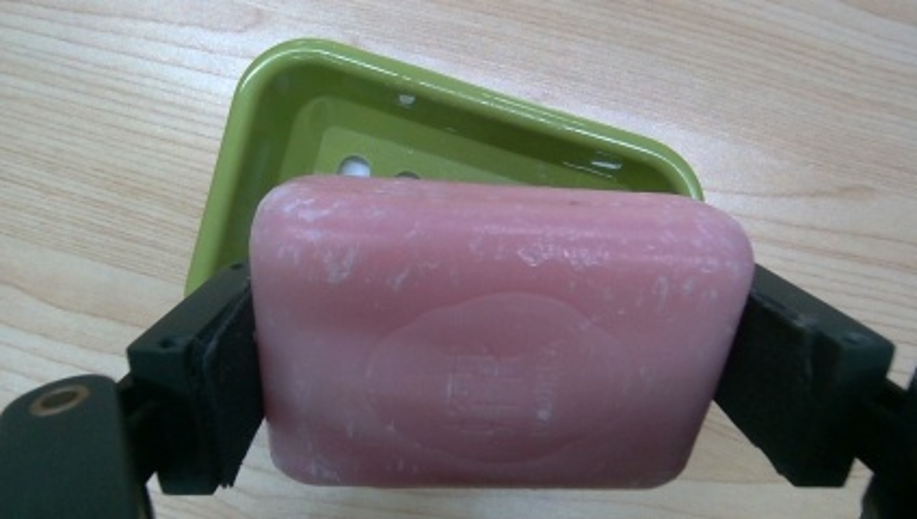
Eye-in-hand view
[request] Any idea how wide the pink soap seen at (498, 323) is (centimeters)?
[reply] 5 centimeters
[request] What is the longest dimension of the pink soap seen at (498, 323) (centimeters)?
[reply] 7 centimeters
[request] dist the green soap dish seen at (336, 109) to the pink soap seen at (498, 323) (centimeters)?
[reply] 10 centimeters
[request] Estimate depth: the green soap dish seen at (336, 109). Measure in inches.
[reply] 6 inches
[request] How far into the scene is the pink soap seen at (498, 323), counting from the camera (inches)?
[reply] 3 inches
